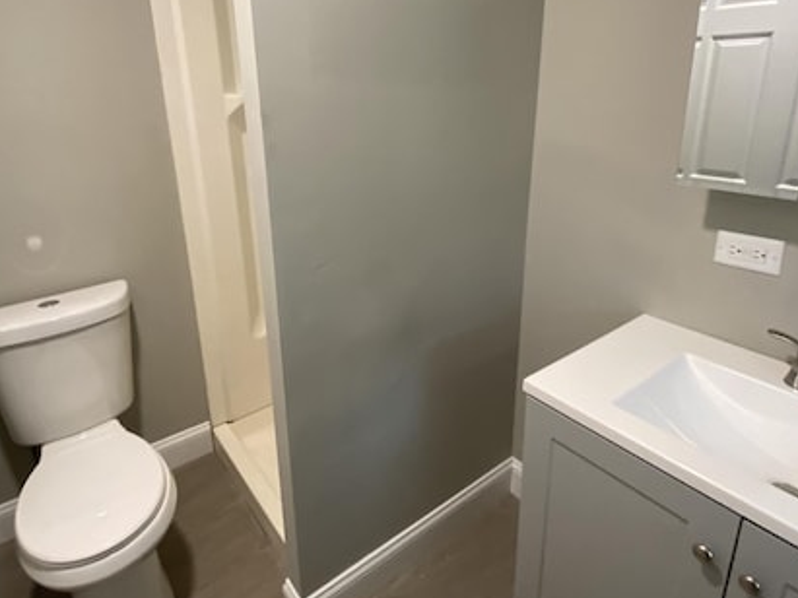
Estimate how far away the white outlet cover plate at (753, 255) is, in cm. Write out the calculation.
Endpoints: (714, 245), (783, 259)
Physical size ≈ 15.7 cm
Apparent size = √((783 − 714)² + (259 − 245)²) = 70 px
Focal length ≈ 530 px
Depth = focal length × physical size / apparent size = 530 × 15.7 / 70 = 118.9 cm
